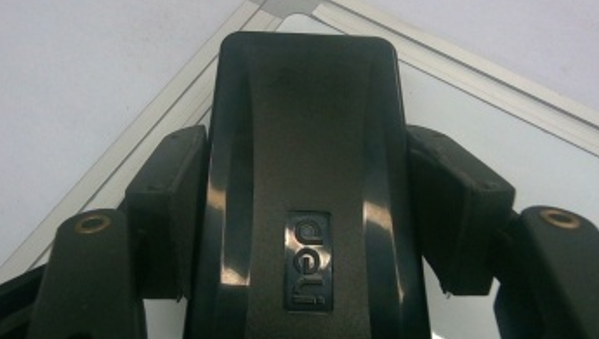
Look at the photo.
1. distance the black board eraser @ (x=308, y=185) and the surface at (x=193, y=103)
2.5 inches.
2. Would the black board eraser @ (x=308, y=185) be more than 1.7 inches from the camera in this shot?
Yes.
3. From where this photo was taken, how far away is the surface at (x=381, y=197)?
3.2 inches.
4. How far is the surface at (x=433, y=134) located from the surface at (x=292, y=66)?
1.5 inches.
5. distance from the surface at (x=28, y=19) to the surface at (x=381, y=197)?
6.3 inches.
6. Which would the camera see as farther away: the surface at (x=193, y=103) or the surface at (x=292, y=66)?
The surface at (x=193, y=103).
